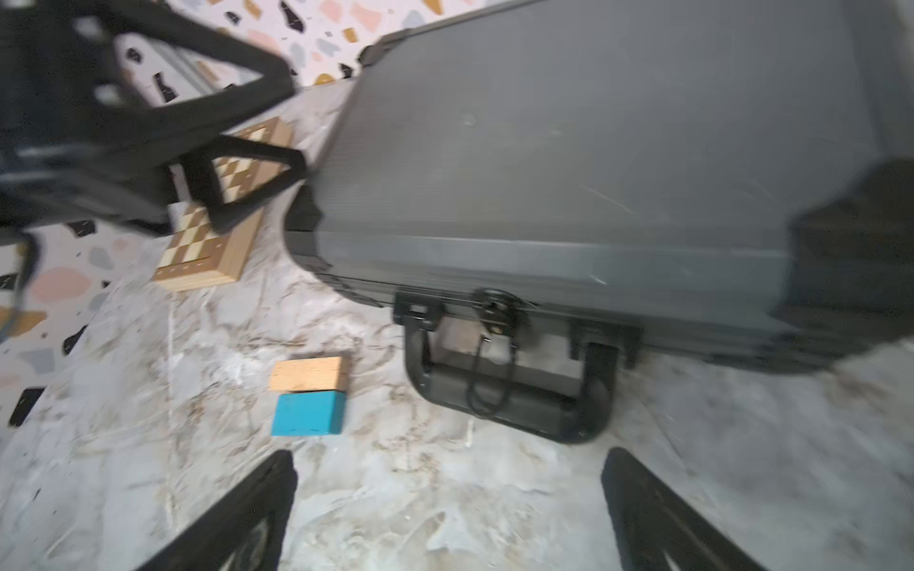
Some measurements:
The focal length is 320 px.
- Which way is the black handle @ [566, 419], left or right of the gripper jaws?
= right
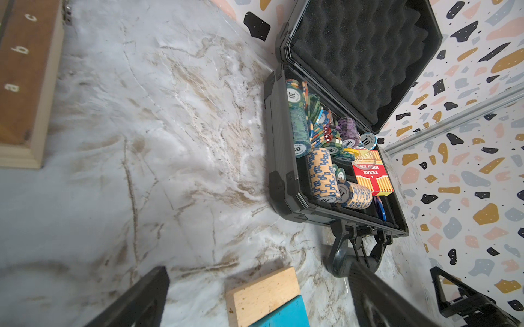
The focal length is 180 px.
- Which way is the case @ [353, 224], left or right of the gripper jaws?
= right
